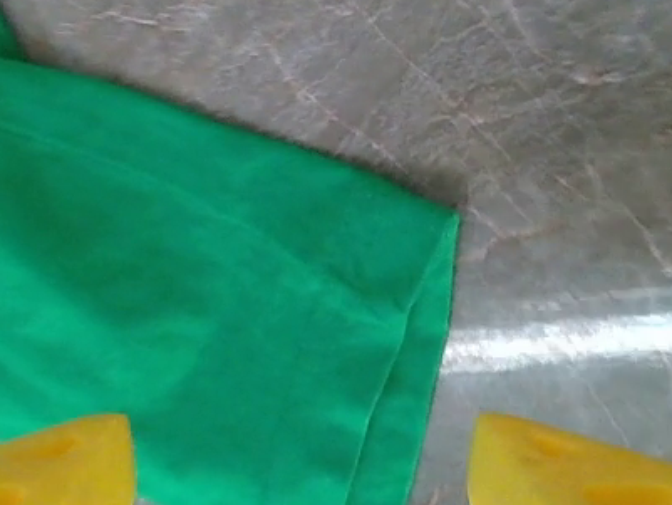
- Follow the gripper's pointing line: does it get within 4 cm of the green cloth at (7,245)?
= no
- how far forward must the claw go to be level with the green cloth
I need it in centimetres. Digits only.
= 6.8
